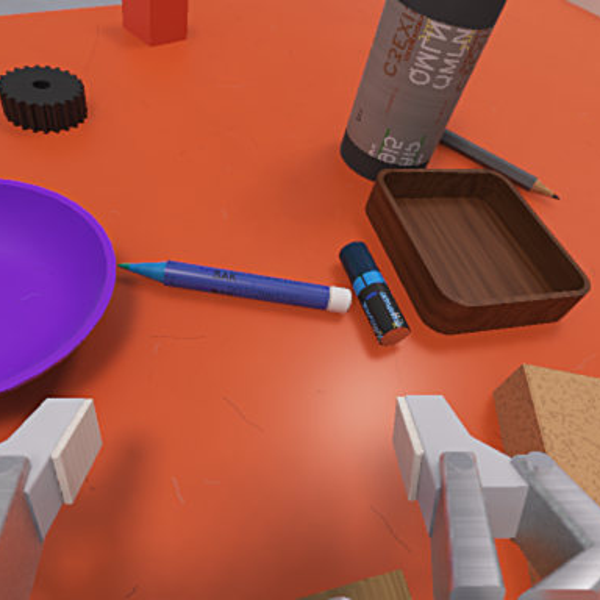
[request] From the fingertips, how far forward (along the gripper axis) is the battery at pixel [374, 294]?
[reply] 9.5 cm
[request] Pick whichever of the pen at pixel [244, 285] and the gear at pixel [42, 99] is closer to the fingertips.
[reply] the pen
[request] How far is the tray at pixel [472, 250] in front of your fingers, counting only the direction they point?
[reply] 14.9 cm
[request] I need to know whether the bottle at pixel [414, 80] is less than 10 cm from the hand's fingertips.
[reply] nope
